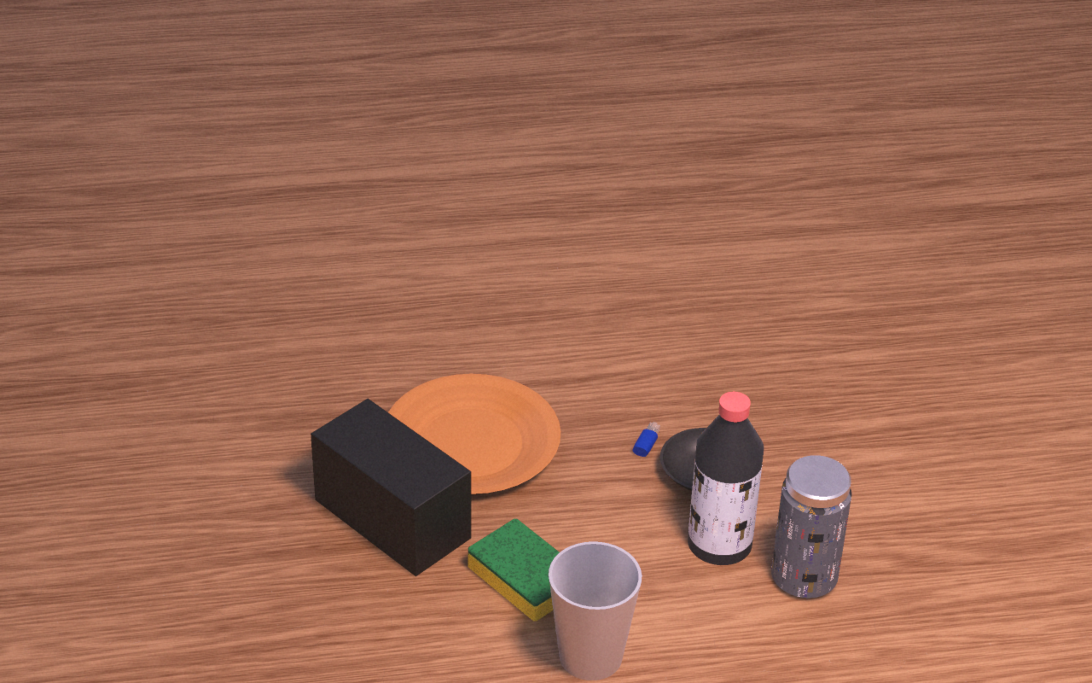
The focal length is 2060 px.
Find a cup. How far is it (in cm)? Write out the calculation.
Position in the image: (593, 585)
Edge pixels: (554, 616), (635, 605)
Apparent size = √((635 − 554)² + (616 − 605)²) = 82 px
Actual size ≈ 7.7 cm
Distance = focal length × actual size / apparent size = 2060 × 7.7 / 82 = 193.4 cm
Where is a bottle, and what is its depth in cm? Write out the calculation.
Position in the image: (726, 485)
Edge pixels: (694, 474), (759, 482)
Apparent size = √((759 − 694)² + (482 − 474)²) = 65 px
Actual size ≈ 6.5 cm
Distance = focal length × actual size / apparent size = 2060 × 6.5 / 65 = 206.0 cm
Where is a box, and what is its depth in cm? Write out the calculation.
Position in the image: (392, 486)
Edge pixels: (318, 428), (466, 541)
Apparent size = √((466 − 318)² + (541 − 428)²) = 186 px
Actual size ≈ 19.0 cm
Distance = focal length × actual size / apparent size = 2060 × 19.0 / 186 = 210.4 cm
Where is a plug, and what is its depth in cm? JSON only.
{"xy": [647, 440], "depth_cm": 222.3}
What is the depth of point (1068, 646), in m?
2.025
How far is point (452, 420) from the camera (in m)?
2.255
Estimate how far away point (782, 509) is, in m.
2.015
